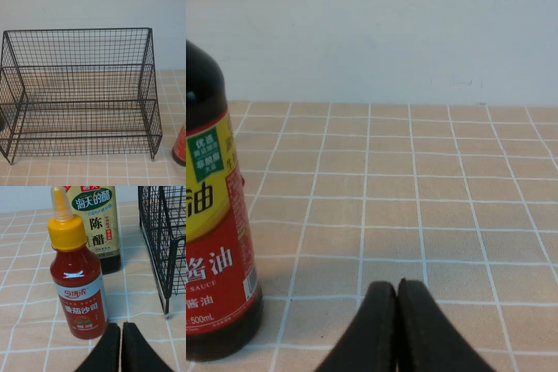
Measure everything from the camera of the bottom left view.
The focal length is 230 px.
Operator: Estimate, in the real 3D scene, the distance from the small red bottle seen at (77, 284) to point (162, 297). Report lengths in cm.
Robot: ~13.9 centimeters
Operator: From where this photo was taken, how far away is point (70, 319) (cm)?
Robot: ~26.1 centimeters
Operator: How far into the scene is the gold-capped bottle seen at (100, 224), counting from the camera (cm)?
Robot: ~30.9 centimeters
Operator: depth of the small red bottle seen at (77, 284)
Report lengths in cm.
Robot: ~22.3 centimeters
